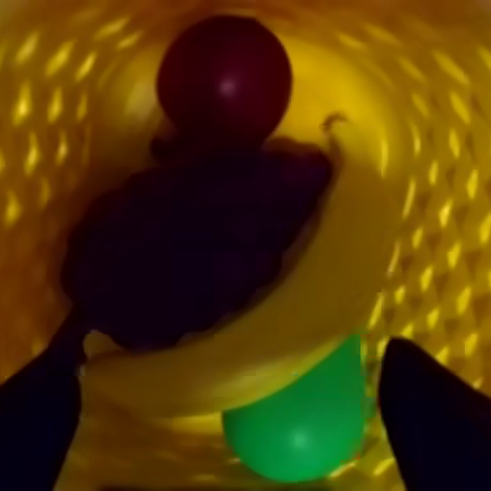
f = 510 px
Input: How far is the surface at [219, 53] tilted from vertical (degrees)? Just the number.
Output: 65
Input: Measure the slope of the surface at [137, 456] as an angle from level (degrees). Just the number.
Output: 55
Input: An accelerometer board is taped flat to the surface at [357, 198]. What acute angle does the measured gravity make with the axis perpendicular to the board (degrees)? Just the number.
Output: 49
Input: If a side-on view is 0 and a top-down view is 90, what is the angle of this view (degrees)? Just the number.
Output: 69
